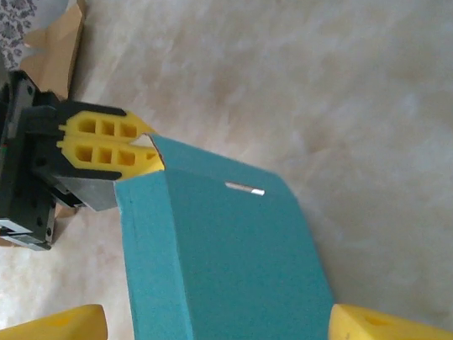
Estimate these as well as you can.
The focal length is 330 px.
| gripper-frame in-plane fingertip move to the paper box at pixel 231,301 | 7 millimetres right; 38 millimetres down |
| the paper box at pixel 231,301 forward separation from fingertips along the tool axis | 47 millimetres |
